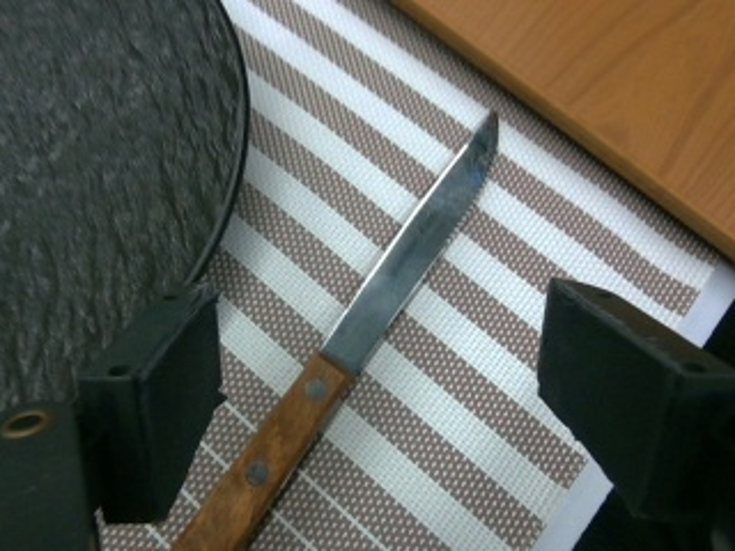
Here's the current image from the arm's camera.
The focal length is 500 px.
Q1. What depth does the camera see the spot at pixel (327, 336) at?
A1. approximately 16.0 cm

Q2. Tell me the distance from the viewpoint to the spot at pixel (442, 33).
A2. approximately 19.2 cm

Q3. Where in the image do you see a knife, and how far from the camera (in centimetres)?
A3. (361, 345), 15.9 cm

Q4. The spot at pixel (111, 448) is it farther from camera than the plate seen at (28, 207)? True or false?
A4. false

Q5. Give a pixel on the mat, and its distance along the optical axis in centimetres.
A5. (430, 414), 15.8 cm

